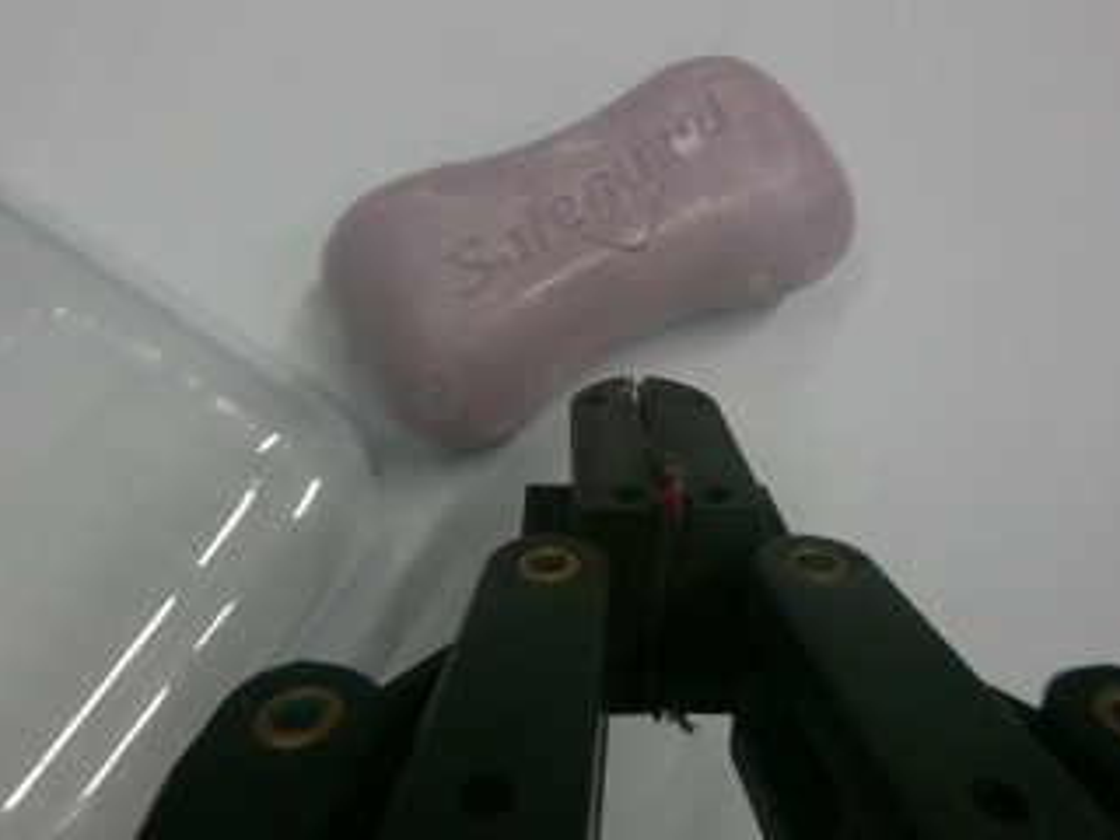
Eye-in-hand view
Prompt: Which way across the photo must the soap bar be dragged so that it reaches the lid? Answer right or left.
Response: Left.

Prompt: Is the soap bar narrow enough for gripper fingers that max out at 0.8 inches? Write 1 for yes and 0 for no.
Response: 0

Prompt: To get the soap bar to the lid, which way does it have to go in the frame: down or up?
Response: Down.

